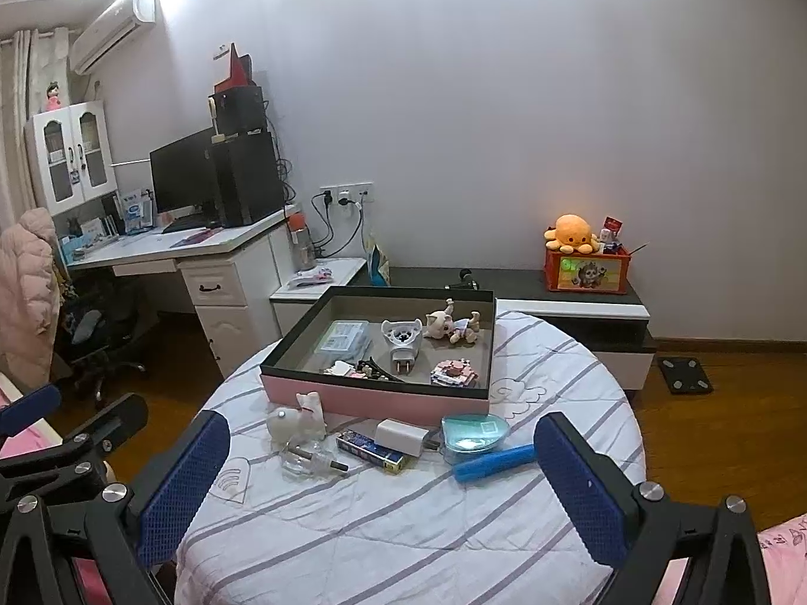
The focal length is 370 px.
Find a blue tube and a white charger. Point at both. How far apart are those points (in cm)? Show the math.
Blue tube: pixel (493, 463), depth ≈ 31.7 cm
White charger: pixel (397, 436), depth ≈ 35.5 cm
Difference across the image ≈ 9.2 cm
Depth difference = 35.5 - 31.7 = 3.8 cm
Total distance = sqrt(difference across the image^2 + depth difference^2) = sqrt(9.2^2 + 3.8^2) = 10.0 cm
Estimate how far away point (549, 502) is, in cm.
27.8
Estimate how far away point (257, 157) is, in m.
1.373
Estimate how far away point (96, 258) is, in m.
1.562
